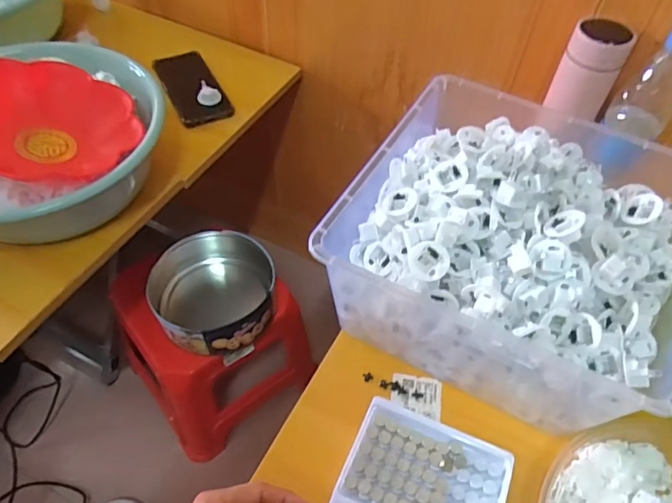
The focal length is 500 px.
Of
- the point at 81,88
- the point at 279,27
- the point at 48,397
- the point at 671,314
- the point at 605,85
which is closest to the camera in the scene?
the point at 671,314

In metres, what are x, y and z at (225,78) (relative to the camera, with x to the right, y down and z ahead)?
(-0.174, -0.268, 0.816)

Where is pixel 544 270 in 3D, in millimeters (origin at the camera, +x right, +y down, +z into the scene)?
(170, 18, 408)

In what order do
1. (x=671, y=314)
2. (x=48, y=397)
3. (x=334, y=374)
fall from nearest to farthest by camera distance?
(x=671, y=314), (x=334, y=374), (x=48, y=397)

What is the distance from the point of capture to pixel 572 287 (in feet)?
1.31

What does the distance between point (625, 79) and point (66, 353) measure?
108.4 centimetres

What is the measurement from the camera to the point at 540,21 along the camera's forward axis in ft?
2.08

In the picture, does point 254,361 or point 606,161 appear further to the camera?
point 254,361

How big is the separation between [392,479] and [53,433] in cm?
82.2

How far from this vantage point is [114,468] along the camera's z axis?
937 mm

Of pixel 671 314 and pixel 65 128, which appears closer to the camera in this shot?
pixel 671 314

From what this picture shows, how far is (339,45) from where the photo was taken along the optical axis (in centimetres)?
80.8

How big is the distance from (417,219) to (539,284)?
0.389 ft

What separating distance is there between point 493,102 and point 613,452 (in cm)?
37.7

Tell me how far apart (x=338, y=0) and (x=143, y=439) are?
86.1 centimetres

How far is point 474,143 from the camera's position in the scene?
0.48 m

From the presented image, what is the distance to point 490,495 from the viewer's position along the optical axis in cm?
39.7

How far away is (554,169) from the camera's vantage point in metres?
0.48

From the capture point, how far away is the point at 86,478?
91.8cm

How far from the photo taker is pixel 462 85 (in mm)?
578

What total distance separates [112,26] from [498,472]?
930 millimetres

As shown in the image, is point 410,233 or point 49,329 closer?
point 410,233

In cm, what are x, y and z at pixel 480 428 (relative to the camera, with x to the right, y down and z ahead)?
(14.1, 17.5, 47.7)
